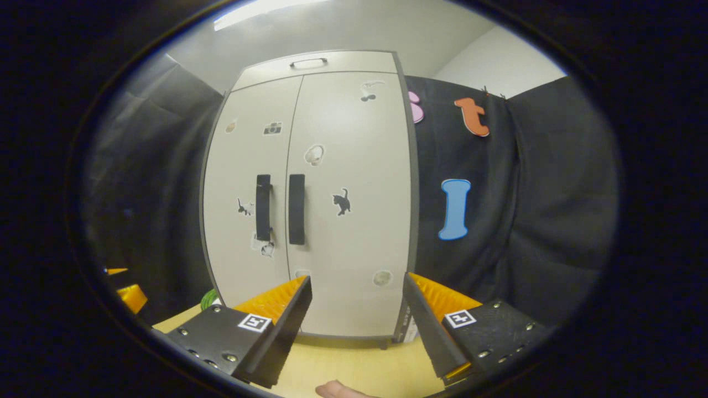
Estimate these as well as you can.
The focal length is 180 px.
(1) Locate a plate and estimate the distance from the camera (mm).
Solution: I can't tell, because I don't see any plate.
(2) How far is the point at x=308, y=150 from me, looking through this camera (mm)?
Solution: 343 millimetres
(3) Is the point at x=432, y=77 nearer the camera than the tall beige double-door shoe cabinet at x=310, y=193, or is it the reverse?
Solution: the tall beige double-door shoe cabinet at x=310, y=193
